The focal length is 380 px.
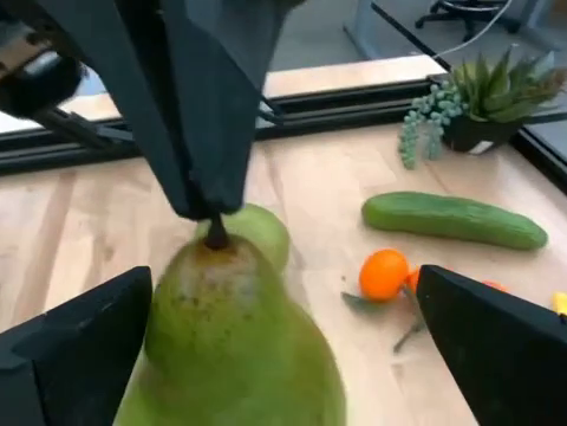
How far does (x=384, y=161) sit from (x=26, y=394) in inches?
17.89

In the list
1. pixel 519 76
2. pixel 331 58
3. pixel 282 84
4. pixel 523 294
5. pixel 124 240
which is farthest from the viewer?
pixel 331 58

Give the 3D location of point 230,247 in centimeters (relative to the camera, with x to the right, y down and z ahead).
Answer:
(-1.3, 0.8, 9.2)

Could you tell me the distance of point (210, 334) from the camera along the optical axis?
0.08 m

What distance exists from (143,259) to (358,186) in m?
0.24

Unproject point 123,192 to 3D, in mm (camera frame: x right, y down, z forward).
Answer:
(-186, -24, 425)

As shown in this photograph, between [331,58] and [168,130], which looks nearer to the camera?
[168,130]

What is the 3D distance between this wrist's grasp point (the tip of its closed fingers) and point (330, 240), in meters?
0.28

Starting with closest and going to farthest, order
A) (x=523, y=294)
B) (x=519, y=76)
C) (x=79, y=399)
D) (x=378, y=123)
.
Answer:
(x=79, y=399) → (x=523, y=294) → (x=519, y=76) → (x=378, y=123)

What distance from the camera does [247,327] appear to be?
0.283 ft

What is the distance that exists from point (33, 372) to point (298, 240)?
33.0 cm

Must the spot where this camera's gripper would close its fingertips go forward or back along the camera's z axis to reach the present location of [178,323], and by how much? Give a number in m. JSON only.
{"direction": "back", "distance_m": 0.024}

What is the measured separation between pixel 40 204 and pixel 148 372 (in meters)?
0.40

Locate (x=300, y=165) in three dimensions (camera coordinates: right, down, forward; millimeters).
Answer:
(19, -57, 463)

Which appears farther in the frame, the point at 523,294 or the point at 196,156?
the point at 523,294

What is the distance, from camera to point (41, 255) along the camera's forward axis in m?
0.36

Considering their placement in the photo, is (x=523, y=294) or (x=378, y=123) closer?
(x=523, y=294)

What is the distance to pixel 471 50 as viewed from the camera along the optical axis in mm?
2593

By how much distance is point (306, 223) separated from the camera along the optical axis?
397 millimetres

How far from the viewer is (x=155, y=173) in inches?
3.32

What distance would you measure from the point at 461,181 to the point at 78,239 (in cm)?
42.0

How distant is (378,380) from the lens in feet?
0.94

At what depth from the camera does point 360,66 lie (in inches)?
24.54

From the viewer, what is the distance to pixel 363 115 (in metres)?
0.51

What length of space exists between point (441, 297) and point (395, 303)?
247 millimetres

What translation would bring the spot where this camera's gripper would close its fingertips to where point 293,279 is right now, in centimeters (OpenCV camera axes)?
(0.8, 4.2, 23.9)

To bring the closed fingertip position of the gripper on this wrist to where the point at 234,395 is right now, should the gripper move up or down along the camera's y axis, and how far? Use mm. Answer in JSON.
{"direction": "down", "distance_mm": 23}
